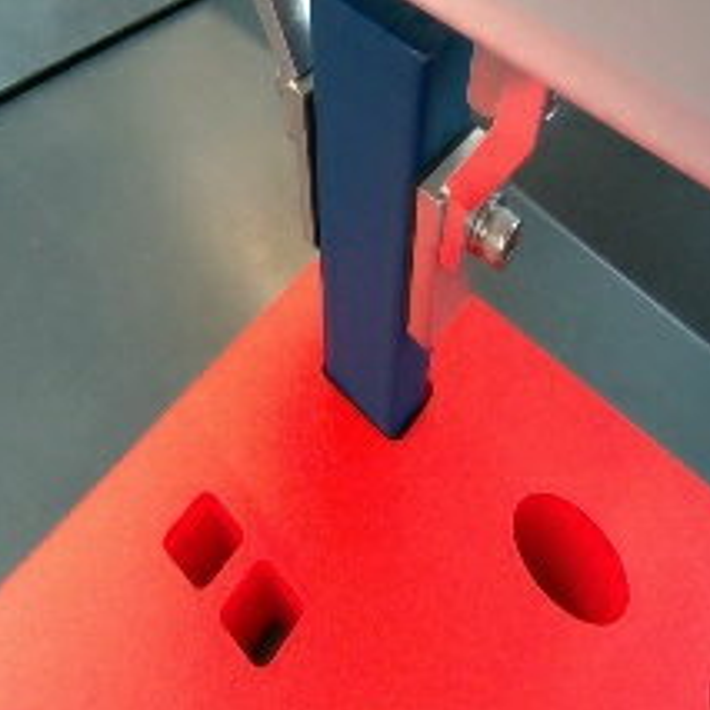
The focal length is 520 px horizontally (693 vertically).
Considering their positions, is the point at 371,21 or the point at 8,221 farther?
the point at 8,221

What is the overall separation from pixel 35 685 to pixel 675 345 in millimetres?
287

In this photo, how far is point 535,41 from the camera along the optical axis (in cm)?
7.3

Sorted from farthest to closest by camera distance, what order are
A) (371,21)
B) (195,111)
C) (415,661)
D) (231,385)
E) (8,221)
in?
(195,111), (8,221), (231,385), (415,661), (371,21)

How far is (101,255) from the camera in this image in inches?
10.64

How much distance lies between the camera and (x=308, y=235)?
0.515 feet

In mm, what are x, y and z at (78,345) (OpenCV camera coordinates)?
(-131, -4, 244)

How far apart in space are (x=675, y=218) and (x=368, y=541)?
208mm

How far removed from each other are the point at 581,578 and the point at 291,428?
10.6 centimetres

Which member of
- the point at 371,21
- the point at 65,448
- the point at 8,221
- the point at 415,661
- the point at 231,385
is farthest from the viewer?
the point at 8,221

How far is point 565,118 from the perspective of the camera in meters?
0.28

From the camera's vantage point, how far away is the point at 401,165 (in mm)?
116

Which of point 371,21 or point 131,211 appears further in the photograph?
point 131,211

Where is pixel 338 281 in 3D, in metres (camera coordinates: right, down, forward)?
(-0.005, -0.016, 0.154)

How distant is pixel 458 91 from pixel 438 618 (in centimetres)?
10.6

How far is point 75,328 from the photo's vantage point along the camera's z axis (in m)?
0.25

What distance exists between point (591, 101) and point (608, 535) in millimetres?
124

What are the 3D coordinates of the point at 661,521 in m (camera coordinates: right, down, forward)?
(0.099, 0.040, 0.165)

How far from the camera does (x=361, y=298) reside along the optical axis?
0.15 metres

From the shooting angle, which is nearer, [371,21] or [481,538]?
[371,21]

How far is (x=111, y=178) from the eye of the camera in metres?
0.30

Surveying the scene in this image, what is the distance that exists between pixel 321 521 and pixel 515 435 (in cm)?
7.0

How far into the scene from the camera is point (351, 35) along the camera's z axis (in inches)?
4.31
